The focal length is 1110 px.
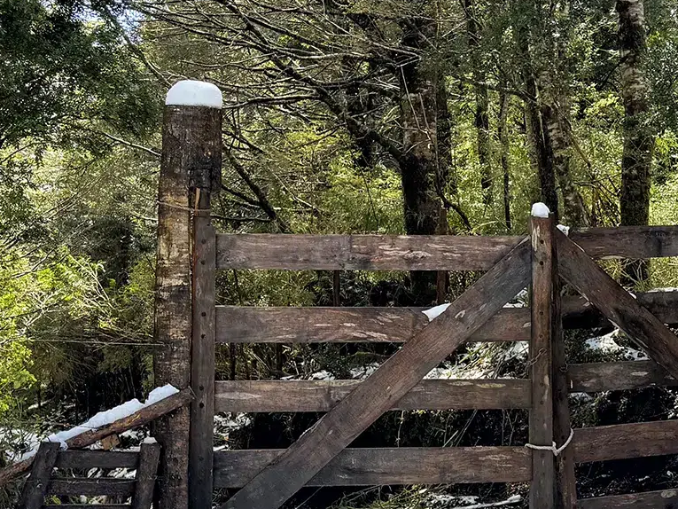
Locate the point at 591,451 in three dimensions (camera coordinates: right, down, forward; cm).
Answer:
(135, 105, 590)

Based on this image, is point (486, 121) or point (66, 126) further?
point (486, 121)

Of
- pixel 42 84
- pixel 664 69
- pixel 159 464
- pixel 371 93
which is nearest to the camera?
pixel 159 464

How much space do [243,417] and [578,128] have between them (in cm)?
486

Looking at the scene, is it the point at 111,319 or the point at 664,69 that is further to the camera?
the point at 111,319

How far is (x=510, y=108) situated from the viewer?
45.0 ft

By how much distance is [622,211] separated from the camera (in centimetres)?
1119

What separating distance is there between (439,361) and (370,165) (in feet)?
26.2

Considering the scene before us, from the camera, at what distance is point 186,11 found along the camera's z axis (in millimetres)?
12349

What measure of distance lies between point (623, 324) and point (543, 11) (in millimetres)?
4948

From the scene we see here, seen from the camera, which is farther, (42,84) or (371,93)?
(371,93)

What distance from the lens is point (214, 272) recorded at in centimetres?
573

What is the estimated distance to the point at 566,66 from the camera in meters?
11.1

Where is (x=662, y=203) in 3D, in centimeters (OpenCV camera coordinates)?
(423, -67, 1429)

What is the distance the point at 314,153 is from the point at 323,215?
1011mm

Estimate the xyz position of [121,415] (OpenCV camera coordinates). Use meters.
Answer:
(-1.04, 0.77, 5.44)

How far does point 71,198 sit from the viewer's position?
14.8m

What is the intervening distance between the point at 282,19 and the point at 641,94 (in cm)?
408

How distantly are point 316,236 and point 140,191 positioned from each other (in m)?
9.00

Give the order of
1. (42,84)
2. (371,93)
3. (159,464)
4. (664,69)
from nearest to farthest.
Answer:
1. (159,464)
2. (42,84)
3. (664,69)
4. (371,93)

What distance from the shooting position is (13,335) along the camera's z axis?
991 centimetres

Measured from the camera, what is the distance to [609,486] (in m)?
8.92

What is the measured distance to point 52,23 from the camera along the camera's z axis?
332 inches
